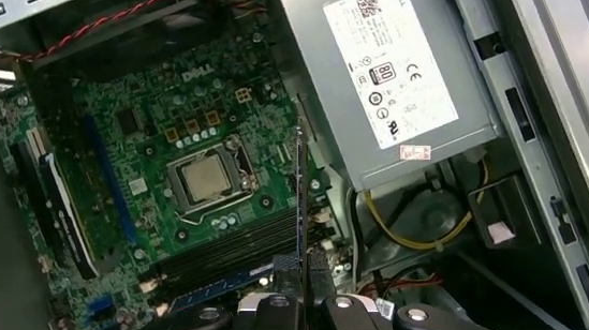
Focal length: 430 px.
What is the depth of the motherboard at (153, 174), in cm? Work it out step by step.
True size: about 24.0 cm
Endpoints: (24, 216), (298, 128)
Size in pixels = sqrt((298 - 24)^2 + (216 - 128)^2) = 288 px
Distance = focal length * true size / size in pixels = 430 * 24.0 / 288 = 35.8 cm
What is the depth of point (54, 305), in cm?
34.0
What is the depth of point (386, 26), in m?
0.214
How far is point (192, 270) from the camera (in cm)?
34.7
